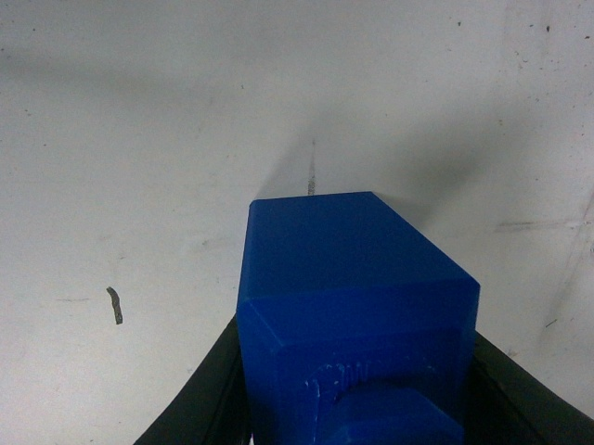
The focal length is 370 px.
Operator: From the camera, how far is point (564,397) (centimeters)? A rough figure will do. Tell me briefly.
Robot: The camera sees point (564,397) at a depth of 19cm.
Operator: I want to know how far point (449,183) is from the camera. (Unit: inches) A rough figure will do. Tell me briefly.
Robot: Point (449,183) has a depth from the camera of 6in.
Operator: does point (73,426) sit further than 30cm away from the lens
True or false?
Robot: false
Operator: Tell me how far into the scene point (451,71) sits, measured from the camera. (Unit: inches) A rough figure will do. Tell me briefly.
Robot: Point (451,71) lies at roughly 5in from the camera.
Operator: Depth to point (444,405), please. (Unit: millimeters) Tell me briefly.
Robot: The z-distance from the camera to point (444,405) is 74mm.
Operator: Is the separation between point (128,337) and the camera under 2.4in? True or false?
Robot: false
